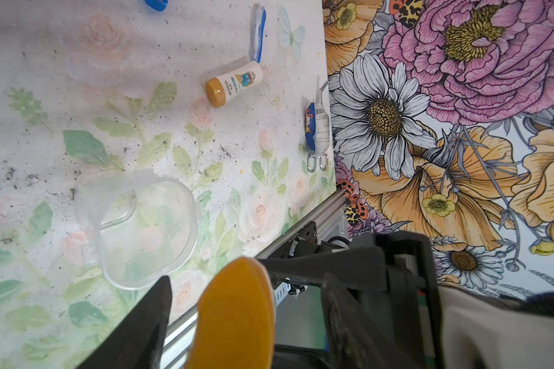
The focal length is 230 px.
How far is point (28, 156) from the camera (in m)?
0.224
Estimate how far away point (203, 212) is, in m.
0.370
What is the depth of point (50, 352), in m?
0.239
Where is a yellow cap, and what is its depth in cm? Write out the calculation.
Position in the image: (234, 331)
Opposite edges: (198, 313), (274, 313)
Size in pixels = 274 - 198 = 76 px
Physical size ≈ 2.3 cm
Distance = focal length × physical size / size in pixels = 230 × 2.3 / 76 = 7.0 cm
